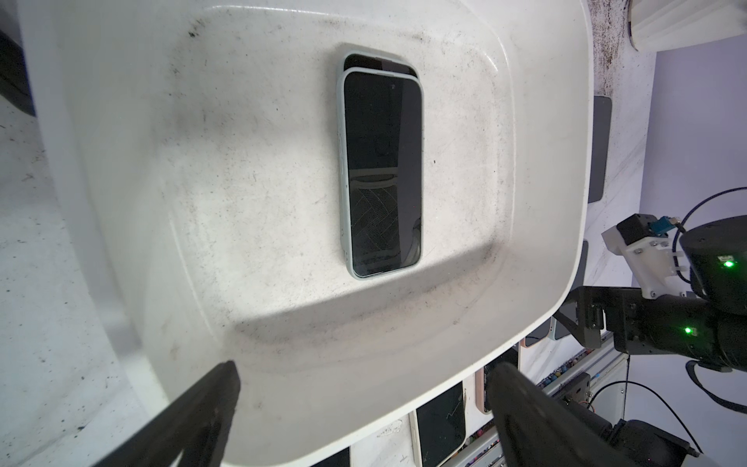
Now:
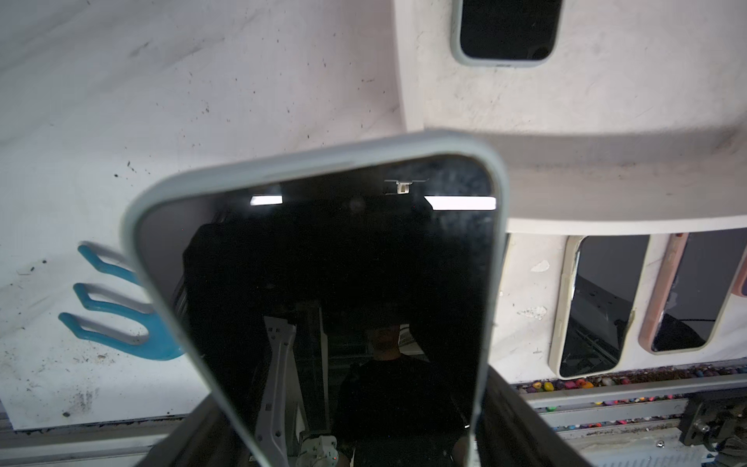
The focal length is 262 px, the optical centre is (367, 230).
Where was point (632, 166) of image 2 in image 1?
[434, 288]
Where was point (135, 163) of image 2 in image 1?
out of view
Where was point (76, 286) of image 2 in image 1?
out of view
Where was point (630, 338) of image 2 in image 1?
[468, 409]
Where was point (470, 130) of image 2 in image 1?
[290, 307]
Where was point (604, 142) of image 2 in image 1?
[409, 279]
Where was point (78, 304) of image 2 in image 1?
out of view
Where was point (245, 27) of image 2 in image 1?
out of view
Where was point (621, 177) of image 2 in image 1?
[428, 301]
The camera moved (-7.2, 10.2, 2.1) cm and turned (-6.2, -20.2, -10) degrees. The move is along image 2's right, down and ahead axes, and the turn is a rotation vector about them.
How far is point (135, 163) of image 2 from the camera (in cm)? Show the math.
In image 1: out of view, so can't triangulate
Depth by eye ≈ 18.4 cm
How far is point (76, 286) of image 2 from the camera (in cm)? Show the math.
In image 1: out of view, so can't triangulate
Depth by eye ≈ 19.9 cm
